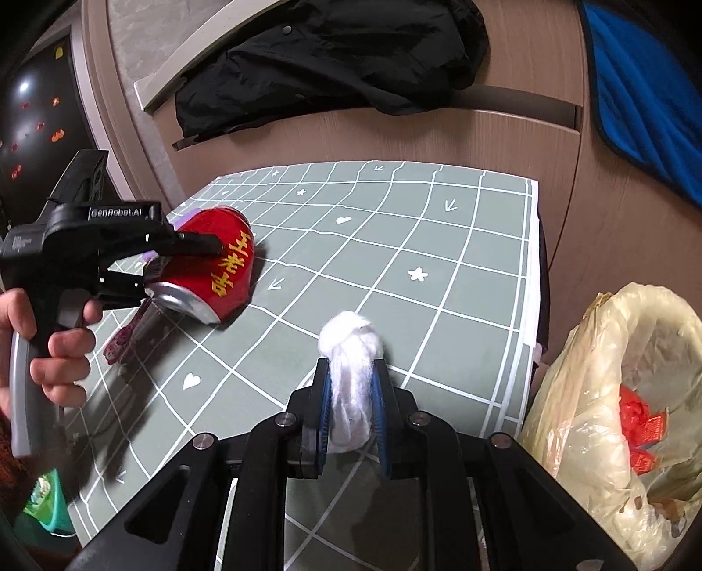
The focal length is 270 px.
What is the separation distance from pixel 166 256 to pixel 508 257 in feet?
0.831

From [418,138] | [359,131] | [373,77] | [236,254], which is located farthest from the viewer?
[359,131]

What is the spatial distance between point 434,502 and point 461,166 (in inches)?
12.39

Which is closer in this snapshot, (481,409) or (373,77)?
(481,409)

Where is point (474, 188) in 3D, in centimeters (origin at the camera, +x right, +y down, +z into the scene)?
(12.2, -10.6, 22.9)

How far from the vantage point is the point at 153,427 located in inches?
5.26

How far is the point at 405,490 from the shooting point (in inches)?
3.79

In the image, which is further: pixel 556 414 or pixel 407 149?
pixel 407 149

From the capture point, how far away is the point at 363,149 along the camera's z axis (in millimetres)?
321

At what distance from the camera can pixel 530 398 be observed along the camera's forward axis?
0.126 meters

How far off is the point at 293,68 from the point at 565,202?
36.4cm

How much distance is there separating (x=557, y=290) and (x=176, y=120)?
866 mm

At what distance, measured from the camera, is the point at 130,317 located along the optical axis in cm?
22.6

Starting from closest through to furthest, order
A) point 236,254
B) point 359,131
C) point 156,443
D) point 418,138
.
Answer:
point 156,443 < point 236,254 < point 418,138 < point 359,131

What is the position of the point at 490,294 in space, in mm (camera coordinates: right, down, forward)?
(94, -2, 163)

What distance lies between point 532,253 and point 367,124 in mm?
247

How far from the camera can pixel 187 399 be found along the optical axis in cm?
14.8

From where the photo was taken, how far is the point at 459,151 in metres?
0.255

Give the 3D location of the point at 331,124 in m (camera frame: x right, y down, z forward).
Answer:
(-0.024, -0.236, 0.314)

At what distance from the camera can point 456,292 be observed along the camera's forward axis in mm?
171

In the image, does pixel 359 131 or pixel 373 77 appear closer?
pixel 373 77

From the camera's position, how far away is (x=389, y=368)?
0.143 meters
